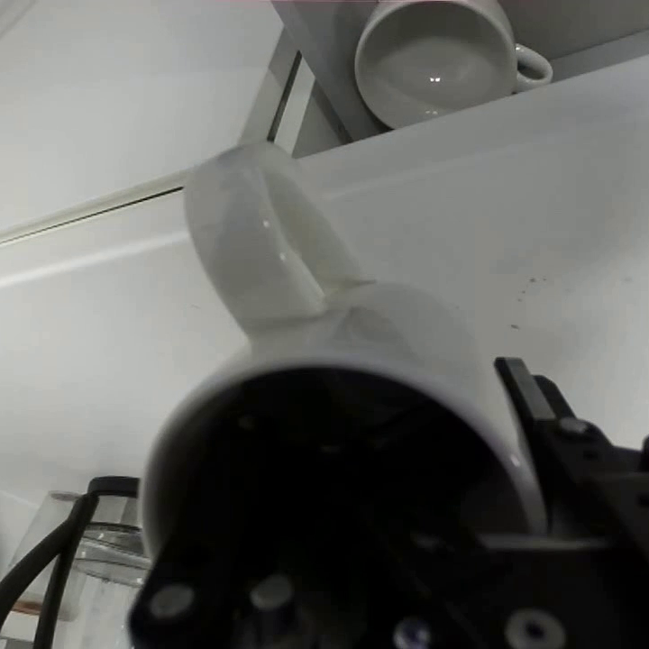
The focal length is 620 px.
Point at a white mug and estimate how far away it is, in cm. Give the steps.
Pixel: (440, 57)
Endpoints: (355, 74), (511, 28)
Apparent size = sqrt((511 - 355)^2 + (74 - 28)^2) = 163 px
Physical size: about 9.6 cm
Depth = focal length * physical size / apparent size = 620 * 9.6 / 163 = 36.5 cm
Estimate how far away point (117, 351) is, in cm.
42.7
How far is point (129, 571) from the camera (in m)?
0.714
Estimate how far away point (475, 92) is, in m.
0.401
